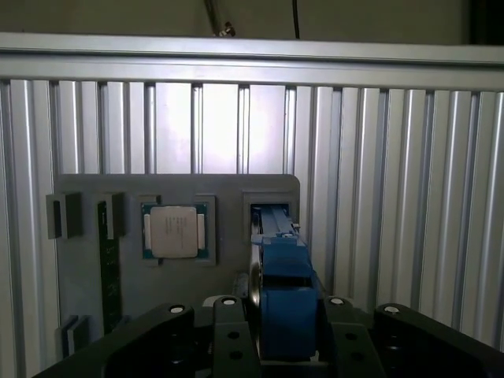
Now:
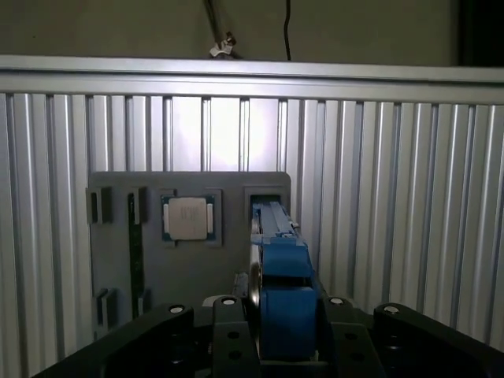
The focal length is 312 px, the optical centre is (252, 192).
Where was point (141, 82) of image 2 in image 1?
[117, 65]
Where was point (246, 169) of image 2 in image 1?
[246, 172]
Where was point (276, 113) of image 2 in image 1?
[282, 103]
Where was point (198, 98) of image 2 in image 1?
[188, 85]
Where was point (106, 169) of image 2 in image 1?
[76, 172]
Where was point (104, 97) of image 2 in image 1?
[72, 83]
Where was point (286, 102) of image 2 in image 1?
[294, 90]
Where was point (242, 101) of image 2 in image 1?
[241, 88]
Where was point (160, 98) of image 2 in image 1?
[141, 84]
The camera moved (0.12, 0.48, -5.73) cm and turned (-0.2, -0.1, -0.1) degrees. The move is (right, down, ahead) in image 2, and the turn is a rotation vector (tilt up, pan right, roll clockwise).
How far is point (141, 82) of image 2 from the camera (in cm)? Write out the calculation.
In image 1: (117, 65)
Lens distortion: small
Without the rotation = (117, 65) rotated by (0.2, 0.1, 0.1) degrees = (118, 64)
Parallax in x = 118 − 141 = -23 px
Pixels from centre = 118 − 252 = -134 px
Depth = (focal length × move right − pixels from centre × move ahead) ÷ parallax = (312 × 0.12 − (-134) × (-5.73)) ÷ (-23) = (37.44 − 767.82) ÷ (-23) = -730.38 ÷ (-23) = 31.8 cm
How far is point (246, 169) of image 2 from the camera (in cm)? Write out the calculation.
In image 1: (246, 172)
Lens distortion: small
Without the rotation = (246, 172) rotated by (0.2, 0.1, 0.1) degrees = (247, 171)
Parallax in y = 171 − 169 = 2 px, too small to triangulate
Depth by eye ≈ 32.3 cm
